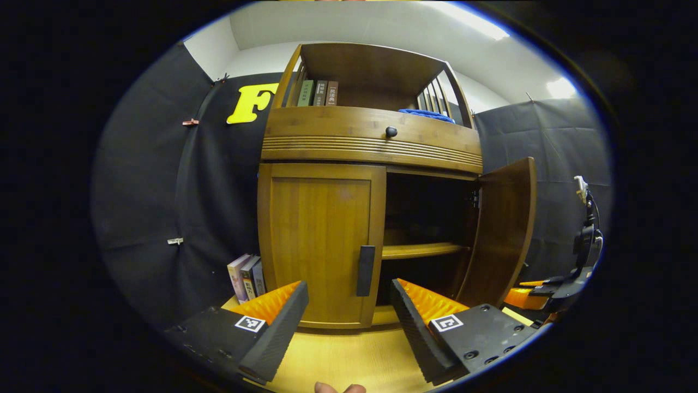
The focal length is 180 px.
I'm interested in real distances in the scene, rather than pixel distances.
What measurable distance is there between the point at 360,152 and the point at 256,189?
2.078 ft

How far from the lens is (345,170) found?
0.368 m

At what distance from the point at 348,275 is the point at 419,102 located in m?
0.964

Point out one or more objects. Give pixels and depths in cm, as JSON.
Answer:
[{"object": "blue cloth", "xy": [428, 114], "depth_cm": 45.2}]

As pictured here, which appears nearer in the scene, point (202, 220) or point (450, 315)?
point (450, 315)

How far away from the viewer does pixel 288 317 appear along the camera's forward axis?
0.090m

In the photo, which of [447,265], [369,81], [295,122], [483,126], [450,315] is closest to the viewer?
[450,315]

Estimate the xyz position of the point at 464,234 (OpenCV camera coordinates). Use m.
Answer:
(0.340, 0.119, 0.419)

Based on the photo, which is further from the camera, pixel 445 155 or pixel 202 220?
pixel 202 220

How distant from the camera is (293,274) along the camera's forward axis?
1.236ft

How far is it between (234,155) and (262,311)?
90.6 cm

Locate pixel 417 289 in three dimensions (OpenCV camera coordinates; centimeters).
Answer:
(5.8, 8.5, 11.8)

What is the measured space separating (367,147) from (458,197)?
33.6 centimetres

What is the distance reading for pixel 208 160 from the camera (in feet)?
2.280

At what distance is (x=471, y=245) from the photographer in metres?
0.378

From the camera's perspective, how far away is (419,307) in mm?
90

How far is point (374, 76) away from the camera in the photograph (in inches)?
25.04

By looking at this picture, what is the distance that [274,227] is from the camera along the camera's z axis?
366mm
